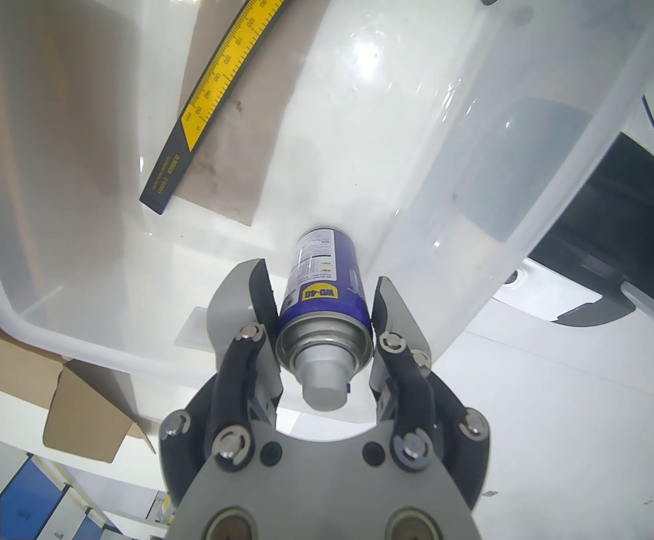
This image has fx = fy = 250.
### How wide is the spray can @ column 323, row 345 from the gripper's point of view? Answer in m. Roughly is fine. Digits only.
0.04

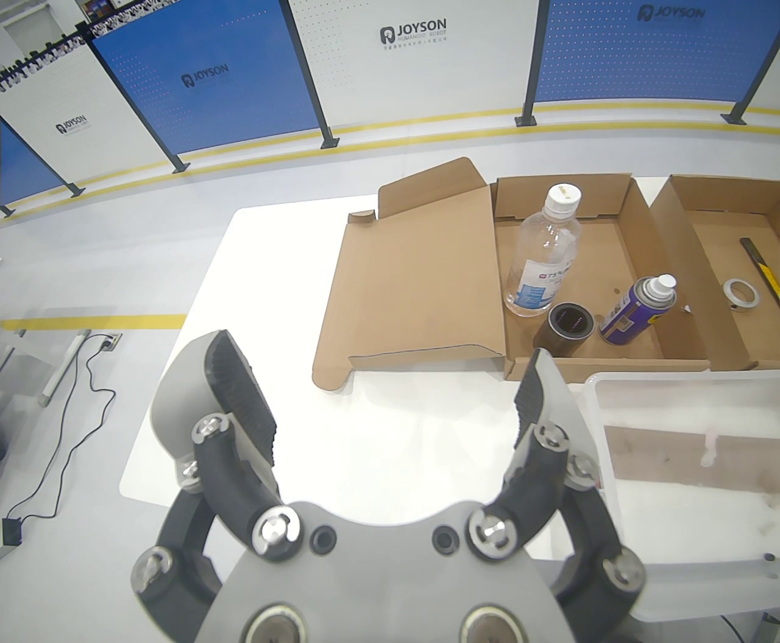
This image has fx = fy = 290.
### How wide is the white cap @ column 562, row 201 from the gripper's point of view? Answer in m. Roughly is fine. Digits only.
0.03

